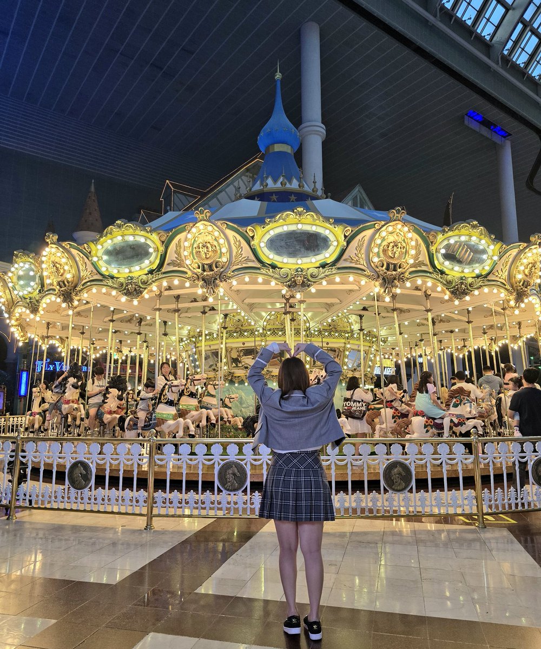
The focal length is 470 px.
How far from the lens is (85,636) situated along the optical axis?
101 inches

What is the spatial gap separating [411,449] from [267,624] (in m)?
2.64

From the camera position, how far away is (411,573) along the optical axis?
3.51 metres

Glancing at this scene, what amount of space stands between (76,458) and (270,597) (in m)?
3.13

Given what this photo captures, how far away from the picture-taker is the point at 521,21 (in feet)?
64.1

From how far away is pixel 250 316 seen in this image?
37.5ft

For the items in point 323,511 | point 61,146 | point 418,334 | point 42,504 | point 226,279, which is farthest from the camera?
point 61,146

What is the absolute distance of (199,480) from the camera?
4.84 meters

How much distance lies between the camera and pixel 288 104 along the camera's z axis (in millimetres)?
21312

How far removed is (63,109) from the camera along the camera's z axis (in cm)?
2130

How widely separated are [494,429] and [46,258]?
10.4m

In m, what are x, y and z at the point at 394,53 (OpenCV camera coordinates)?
(4.72, -10.36, 18.11)

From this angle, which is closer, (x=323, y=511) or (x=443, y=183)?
(x=323, y=511)

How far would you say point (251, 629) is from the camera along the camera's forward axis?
2629 millimetres

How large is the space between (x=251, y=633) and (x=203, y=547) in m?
1.73

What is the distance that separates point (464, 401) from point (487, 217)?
24.8m

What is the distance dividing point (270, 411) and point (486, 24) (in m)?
22.7

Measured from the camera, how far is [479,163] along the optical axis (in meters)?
24.5

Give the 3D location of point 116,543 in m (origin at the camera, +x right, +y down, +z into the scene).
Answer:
(-1.41, 2.01, 4.34)

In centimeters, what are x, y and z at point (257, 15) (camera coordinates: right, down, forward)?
(-44, -1078, 1656)

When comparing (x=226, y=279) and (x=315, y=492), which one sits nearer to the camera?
(x=315, y=492)

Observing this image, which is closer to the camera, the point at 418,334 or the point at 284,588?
the point at 284,588

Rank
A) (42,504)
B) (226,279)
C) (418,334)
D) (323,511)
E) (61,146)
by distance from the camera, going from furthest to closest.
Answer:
(61,146) → (418,334) → (226,279) → (42,504) → (323,511)
